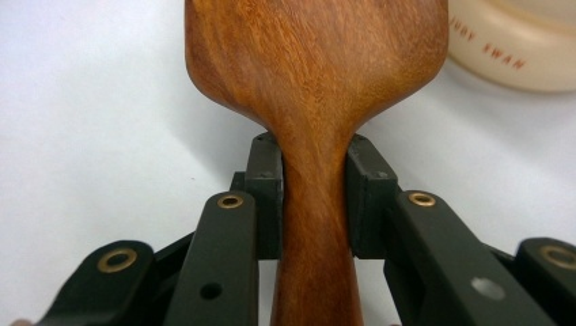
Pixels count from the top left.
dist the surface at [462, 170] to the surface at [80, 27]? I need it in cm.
Approximately 22.0 centimeters.
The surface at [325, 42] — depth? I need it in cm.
Approximately 7.5 centimeters.
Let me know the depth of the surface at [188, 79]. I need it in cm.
Approximately 15.3 centimeters.
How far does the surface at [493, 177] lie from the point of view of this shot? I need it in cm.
Approximately 12.5 centimeters.
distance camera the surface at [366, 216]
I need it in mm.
Approximately 73 millimeters.
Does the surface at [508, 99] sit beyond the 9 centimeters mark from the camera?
Yep.
